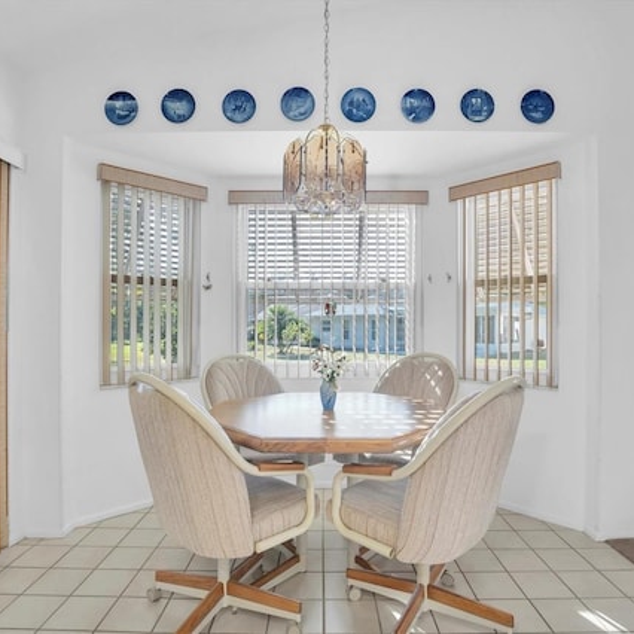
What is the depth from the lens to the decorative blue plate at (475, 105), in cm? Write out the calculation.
Edge pixels: (459, 105), (495, 105)
Physical size parallel to the image plane ≈ 19.9 cm
Apparent size = 495 - 459 = 36 px
Focal length ≈ 510 px
Distance = focal length * physical size / apparent size = 510 * 19.9 / 36 = 281.9 cm
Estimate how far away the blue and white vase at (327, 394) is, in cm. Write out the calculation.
Edge pixels: (328, 381), (328, 412)
Physical size parallel to the image plane ≈ 15.1 cm
Apparent size = 412 - 381 = 31 px
Distance = focal length * physical size / apparent size = 510 * 15.1 / 31 = 248.4 cm
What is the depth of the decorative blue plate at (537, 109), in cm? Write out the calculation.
Edge pixels: (537, 88), (537, 124)
Physical size parallel to the image plane ≈ 19.9 cm
Apparent size = 124 - 88 = 36 px
Distance = focal length * physical size / apparent size = 510 * 19.9 / 36 = 281.9 cm
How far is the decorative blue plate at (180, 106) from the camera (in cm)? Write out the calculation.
Edge pixels: (178, 88), (178, 124)
Physical size parallel to the image plane ≈ 20.2 cm
Apparent size = 124 - 88 = 36 px
Distance = focal length * physical size / apparent size = 510 * 20.2 / 36 = 286.2 cm
